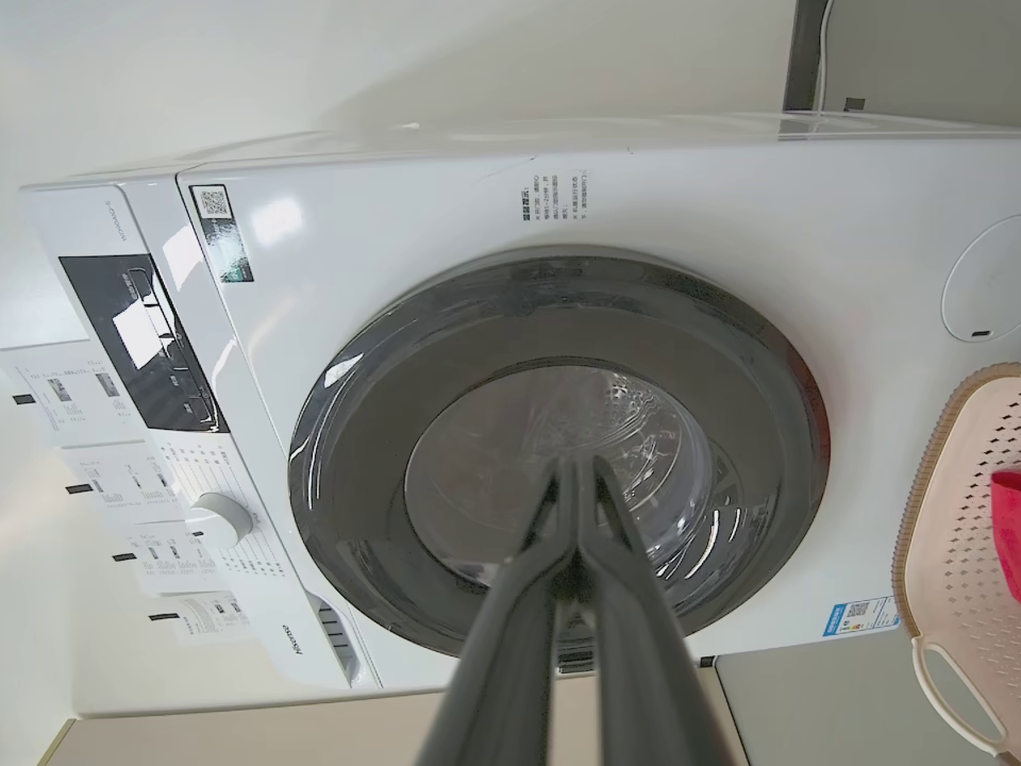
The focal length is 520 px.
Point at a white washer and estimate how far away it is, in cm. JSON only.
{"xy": [725, 264], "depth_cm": 40.5}
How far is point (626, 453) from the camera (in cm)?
53.2
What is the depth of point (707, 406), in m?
0.440
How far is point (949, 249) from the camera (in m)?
0.415
